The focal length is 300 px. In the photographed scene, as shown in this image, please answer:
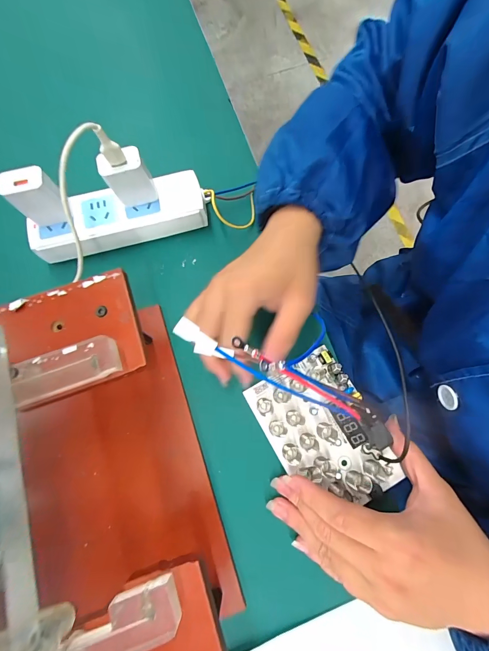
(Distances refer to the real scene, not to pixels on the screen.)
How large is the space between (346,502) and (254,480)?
0.257 ft

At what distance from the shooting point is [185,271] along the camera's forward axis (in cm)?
30.9

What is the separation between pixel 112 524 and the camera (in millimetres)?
246

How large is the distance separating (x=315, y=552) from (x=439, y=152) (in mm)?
310

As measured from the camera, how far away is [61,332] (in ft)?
0.649

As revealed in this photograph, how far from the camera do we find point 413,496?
8.85 inches

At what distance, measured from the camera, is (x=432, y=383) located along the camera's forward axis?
26.2 cm

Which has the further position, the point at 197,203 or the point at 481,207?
the point at 197,203

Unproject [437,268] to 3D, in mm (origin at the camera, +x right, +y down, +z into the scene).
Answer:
(163, -48, 253)

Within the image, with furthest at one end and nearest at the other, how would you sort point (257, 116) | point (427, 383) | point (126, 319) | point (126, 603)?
point (257, 116)
point (427, 383)
point (126, 319)
point (126, 603)

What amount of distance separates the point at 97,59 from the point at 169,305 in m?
0.478

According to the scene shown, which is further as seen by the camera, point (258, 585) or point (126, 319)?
point (258, 585)

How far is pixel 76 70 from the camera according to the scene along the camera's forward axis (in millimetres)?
507

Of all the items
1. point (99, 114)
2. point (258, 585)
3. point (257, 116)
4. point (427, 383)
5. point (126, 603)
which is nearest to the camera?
point (126, 603)

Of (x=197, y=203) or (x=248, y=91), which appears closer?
(x=197, y=203)

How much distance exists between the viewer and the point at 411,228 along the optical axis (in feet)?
3.659

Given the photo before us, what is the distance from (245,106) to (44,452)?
146.6 centimetres

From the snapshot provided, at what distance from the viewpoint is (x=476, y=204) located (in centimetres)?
20.6

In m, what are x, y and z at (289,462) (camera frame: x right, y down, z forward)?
(0.037, 0.115, 0.255)

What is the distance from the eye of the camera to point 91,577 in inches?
9.18

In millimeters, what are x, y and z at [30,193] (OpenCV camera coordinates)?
(-179, -111, 252)

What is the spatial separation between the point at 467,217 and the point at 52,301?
29.5 centimetres

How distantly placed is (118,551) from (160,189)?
1.038 feet
